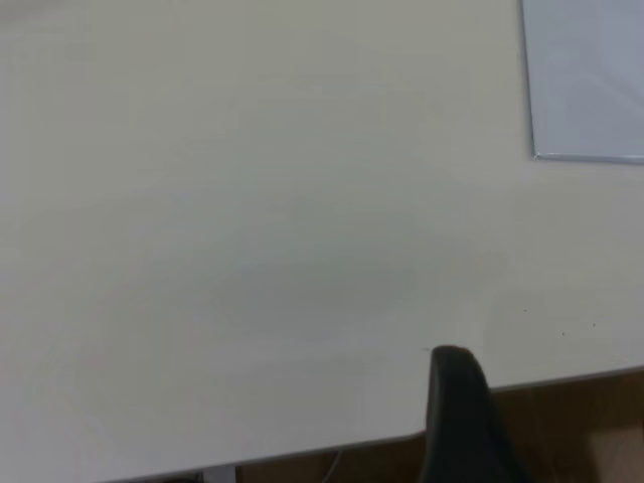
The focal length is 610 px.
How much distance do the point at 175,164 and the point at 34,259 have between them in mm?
143

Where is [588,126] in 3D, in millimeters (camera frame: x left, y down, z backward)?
(-236, -112, -566)

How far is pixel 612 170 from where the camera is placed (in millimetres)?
546

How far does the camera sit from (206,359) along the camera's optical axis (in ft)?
1.591

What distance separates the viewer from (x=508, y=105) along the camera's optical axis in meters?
0.580

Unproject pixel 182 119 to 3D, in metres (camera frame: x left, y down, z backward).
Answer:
(0.138, -0.123, -0.585)

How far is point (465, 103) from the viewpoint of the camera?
584 mm

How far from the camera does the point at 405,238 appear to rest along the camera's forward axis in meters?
0.525

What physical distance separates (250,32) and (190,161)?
0.529 ft

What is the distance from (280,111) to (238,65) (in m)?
0.071

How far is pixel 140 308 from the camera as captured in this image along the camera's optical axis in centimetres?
50.4

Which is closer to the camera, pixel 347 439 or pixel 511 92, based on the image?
pixel 347 439

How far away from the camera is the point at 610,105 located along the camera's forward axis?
0.575 metres

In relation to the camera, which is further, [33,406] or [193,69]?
[193,69]

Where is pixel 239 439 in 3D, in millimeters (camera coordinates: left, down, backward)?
(66, 141, -459)

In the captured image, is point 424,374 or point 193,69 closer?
point 424,374

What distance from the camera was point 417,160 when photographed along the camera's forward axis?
558mm

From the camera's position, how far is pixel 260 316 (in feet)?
1.637

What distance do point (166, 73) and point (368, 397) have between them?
37.1cm

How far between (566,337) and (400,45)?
1.057 feet

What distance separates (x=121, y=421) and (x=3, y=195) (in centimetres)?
23.8
